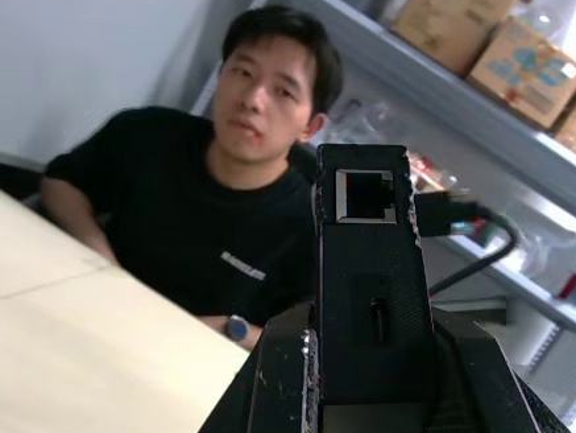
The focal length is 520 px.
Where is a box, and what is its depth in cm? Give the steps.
Location: (522, 70)
Endpoints: (489, 47), (569, 99)
Apparent size = √((569 − 489)² + (99 − 47)²) = 95 px
True size ≈ 25.9 cm
Distance = focal length × true size ÷ apparent size = 520 × 25.9 ÷ 95 = 141.8 cm
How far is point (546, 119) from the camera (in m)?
1.39
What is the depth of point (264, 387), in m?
0.07
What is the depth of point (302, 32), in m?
0.79
